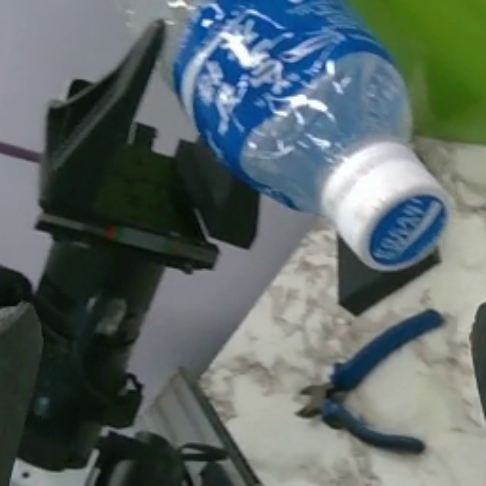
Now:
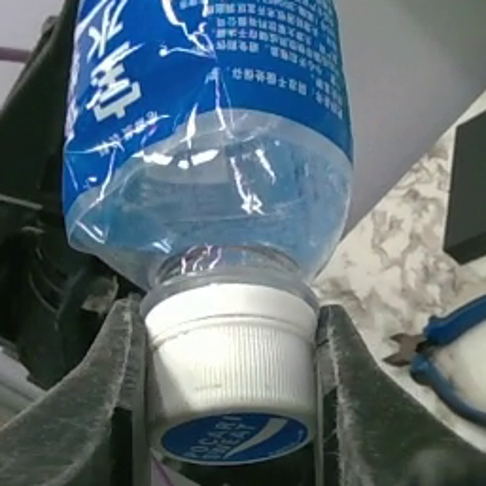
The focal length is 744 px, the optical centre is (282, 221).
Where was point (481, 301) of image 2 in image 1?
[377, 341]
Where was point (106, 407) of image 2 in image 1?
on the gripper
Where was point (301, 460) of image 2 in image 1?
out of view
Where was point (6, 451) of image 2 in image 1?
on the gripper
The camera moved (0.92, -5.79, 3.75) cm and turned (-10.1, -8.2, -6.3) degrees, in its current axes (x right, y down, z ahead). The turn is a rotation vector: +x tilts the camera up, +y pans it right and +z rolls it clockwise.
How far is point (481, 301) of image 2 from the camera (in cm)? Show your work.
Same point in image 1: (377, 341)
Lens distortion: small
Without the rotation = (377, 341) rotated by (10.1, 8.2, 6.3) degrees = (479, 226)
Disparity in y = 226 - 301 = -75 px
Pixels from centre = 226 - 221 = 5 px
Depth = (focal length * move down - pixels from centre * move ahead) / disparity = (744 * (-5.79) - 5 * 3.75) / (-75) = (-4307.76 - 18.75) / (-75) = -4326.51 / (-75) = 57.7 cm
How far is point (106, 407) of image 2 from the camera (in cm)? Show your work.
Same point in image 1: it moves with the camera, so can't triangulate
Depth ~ 9.2 cm
